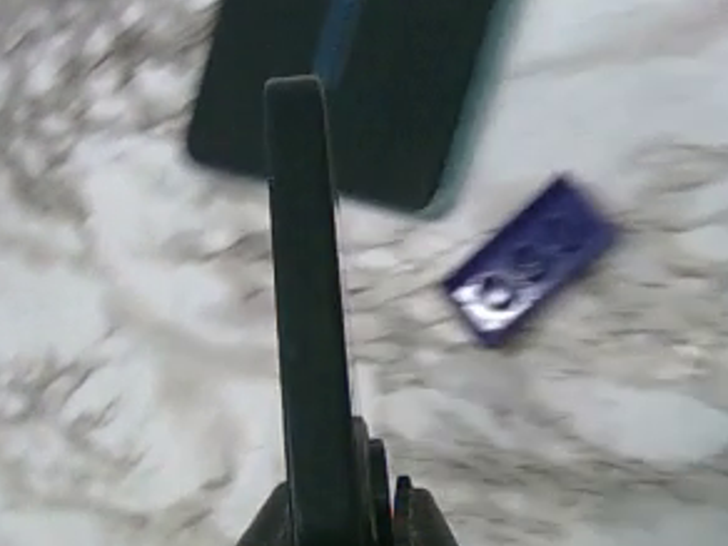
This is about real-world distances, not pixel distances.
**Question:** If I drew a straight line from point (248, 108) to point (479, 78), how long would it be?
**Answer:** 11.4 cm

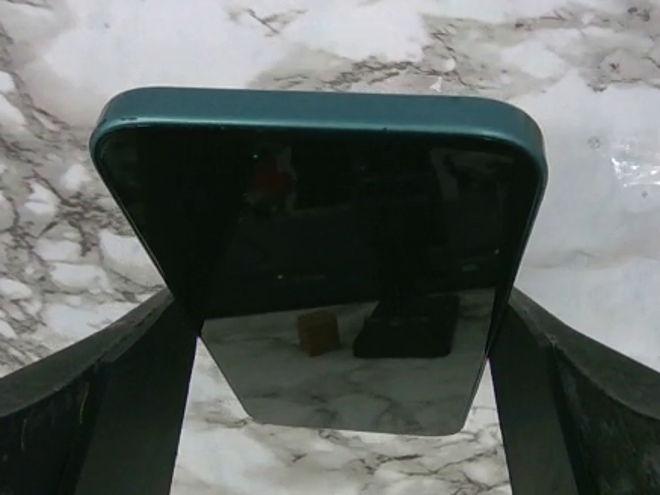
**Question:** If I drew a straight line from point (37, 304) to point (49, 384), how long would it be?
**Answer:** 25.1 cm

